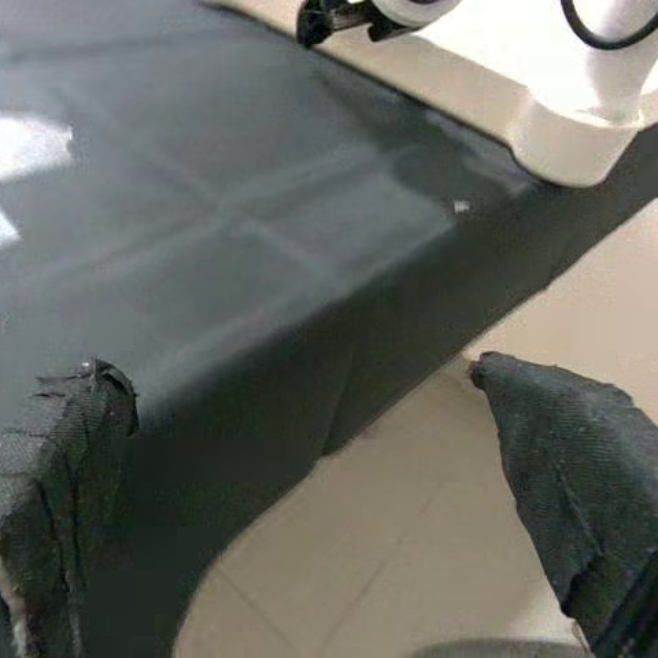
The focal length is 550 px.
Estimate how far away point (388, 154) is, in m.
0.300
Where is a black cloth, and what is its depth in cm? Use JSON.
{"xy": [603, 485], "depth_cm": 6.9}
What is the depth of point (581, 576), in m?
0.072
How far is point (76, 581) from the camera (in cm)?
7.6
